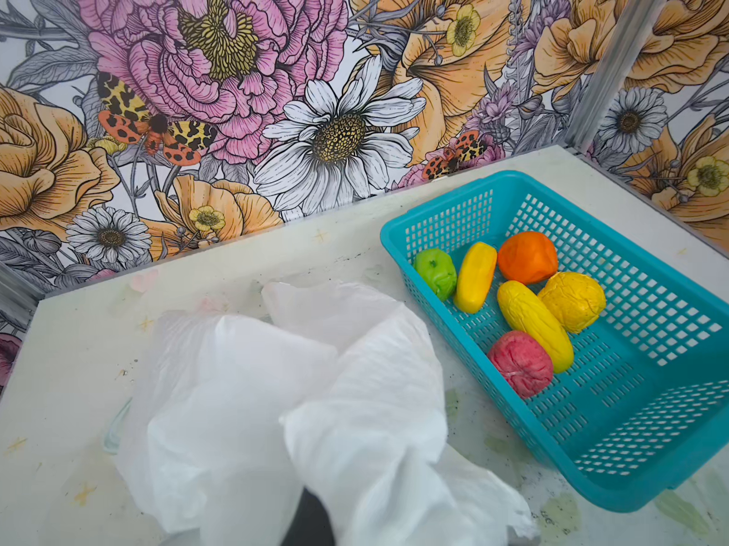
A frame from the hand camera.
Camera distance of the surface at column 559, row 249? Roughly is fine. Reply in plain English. From where the picture was taken, the surface at column 559, row 249 is about 48 cm away.
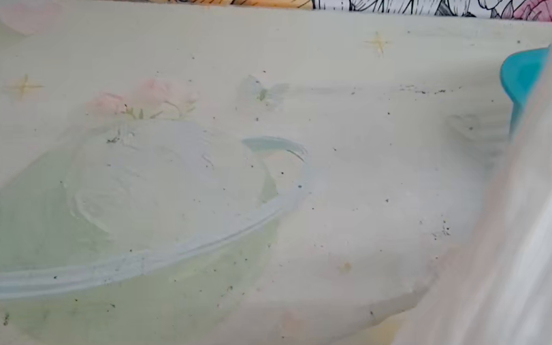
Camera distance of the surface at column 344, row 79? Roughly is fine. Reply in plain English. From where the picture was taken, the surface at column 344, row 79 is about 47 cm away.
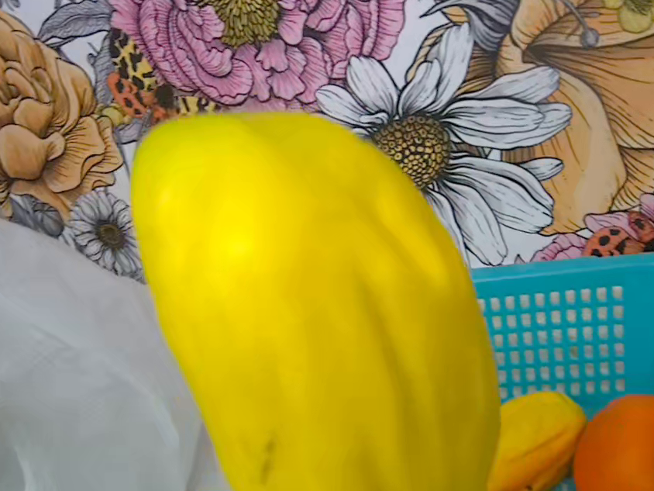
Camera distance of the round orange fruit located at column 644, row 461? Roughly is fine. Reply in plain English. From where the picture was taken, the round orange fruit located at column 644, row 461 is about 25 cm away.
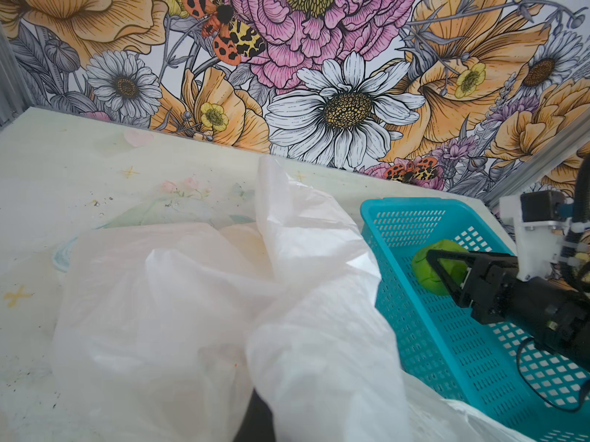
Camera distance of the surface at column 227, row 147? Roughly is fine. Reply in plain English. From where the picture was taken, the surface at column 227, row 147 is about 54 cm away.
